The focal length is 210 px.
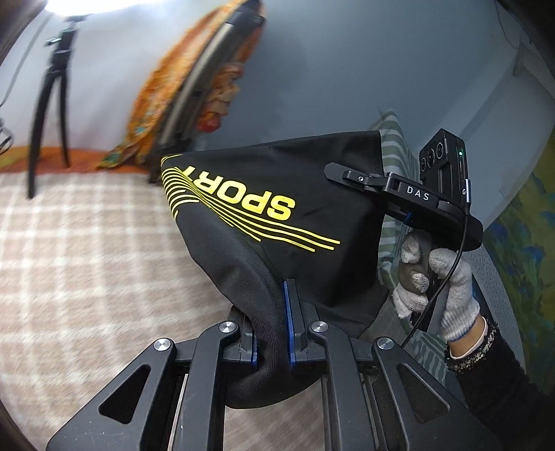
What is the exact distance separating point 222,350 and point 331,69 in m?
0.479

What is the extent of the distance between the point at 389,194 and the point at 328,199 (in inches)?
2.13

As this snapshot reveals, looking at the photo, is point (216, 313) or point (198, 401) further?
point (216, 313)

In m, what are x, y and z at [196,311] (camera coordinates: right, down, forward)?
(-0.088, 0.093, 0.219)

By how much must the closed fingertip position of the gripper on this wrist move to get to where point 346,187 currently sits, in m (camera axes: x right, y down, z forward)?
(0.062, -0.071, 0.040)

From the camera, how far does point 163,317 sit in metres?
0.188

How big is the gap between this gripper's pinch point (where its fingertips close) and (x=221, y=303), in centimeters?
14.4

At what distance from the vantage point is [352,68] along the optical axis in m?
0.347

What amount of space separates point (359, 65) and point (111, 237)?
0.561 m

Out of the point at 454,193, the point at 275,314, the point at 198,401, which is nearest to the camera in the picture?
the point at 198,401

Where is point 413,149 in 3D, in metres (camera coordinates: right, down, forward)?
(0.708, -0.407, 0.846)

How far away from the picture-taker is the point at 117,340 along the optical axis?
0.458ft

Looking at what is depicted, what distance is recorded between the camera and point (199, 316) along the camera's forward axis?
21.7cm

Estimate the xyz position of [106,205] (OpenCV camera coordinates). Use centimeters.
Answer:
(-22.6, -3.3, 22.1)

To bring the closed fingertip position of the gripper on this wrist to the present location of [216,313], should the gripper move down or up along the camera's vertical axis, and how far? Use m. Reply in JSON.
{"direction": "down", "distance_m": 0.065}

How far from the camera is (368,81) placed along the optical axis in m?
0.394

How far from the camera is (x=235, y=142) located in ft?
1.340

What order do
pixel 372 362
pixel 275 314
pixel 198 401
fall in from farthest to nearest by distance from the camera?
pixel 275 314 > pixel 372 362 > pixel 198 401

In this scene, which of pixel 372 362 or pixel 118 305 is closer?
pixel 372 362

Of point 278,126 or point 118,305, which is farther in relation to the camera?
point 278,126

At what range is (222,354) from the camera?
0.222ft

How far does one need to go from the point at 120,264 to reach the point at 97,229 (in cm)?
5.8

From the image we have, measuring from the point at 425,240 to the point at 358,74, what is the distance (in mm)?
436

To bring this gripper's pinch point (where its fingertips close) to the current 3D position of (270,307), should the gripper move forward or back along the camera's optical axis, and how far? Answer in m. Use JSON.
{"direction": "back", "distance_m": 0.038}

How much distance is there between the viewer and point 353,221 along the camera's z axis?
0.164m

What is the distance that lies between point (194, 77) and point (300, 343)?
0.952 feet

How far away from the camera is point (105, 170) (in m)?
0.249
